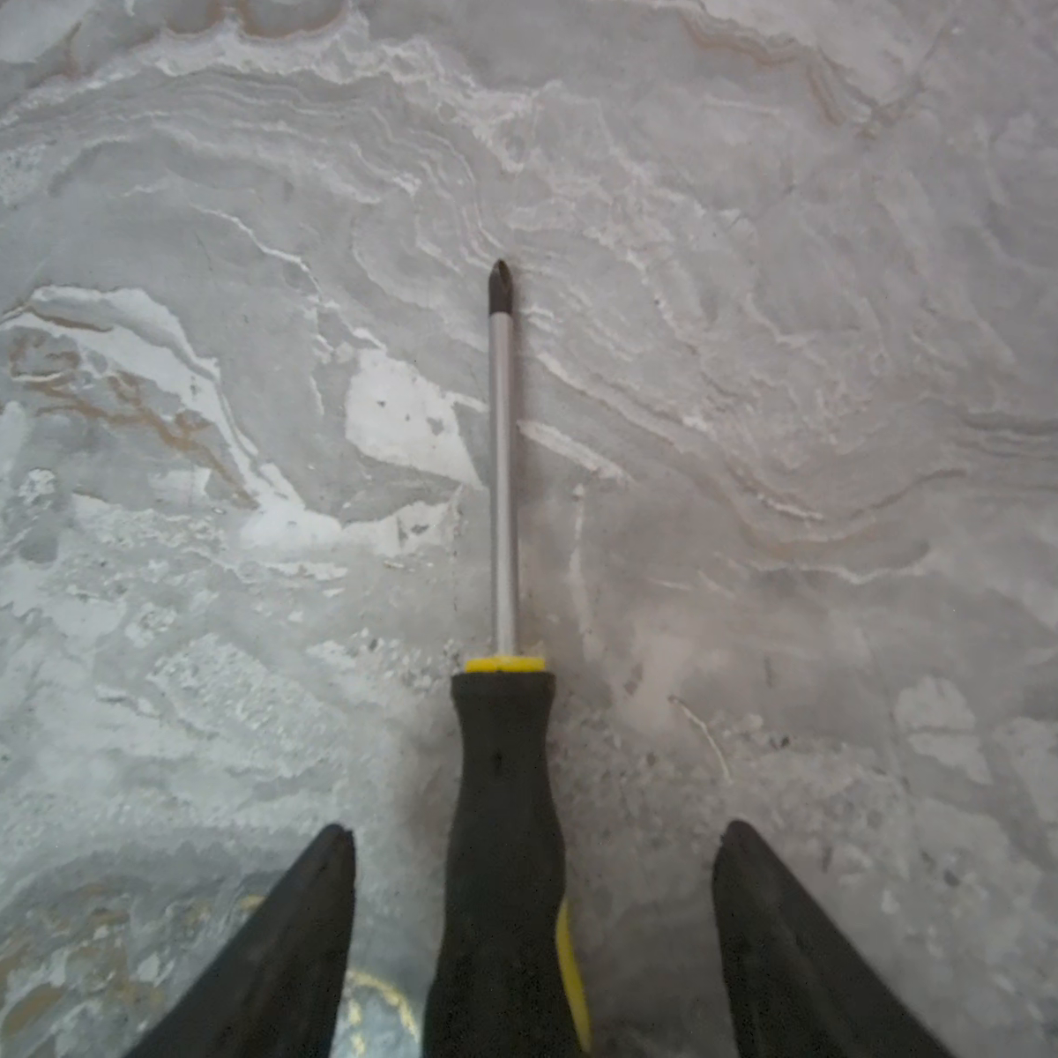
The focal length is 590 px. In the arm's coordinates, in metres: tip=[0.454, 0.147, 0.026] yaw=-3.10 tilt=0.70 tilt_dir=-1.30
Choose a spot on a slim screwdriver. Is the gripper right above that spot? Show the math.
Slim screwdriver: pixel (505, 1001)
Where the gripper would land: (526, 856)
Gap right in the picture ≈ -0.002 m
Gap up in the picture ≈ -0.015 m
Picture right, in the arm's axes = (cos(yaw), sin(yaw)) = (cos(-3.10), sin(-3.10)) = (-0.999, -0.042)
Picture up, in the arm's axes = (-sin(yaw), cos(yaw)) = (0.042, -0.999)
Move = gap right × picture right + gap up × picture up = -0.002 × (-0.999, -0.042) + (-0.015) × (0.042, -0.999) = (0.001, 0.015) m
Goal = tip + move = (0.454, 0.147) + (0.001, 0.015) = (0.455, 0.162) m
Distance to move = √(0.001² + 0.015²) = 0.015 m
Lined up (within 0.02 m)? 0.015 < 0.02, so yes
